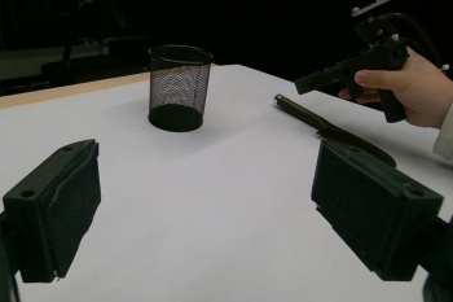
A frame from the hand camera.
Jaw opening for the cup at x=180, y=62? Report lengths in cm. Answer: approx. 7.5 cm
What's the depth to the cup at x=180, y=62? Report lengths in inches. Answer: approx. 13.4 in
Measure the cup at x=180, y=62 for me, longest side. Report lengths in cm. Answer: approx. 12.7 cm
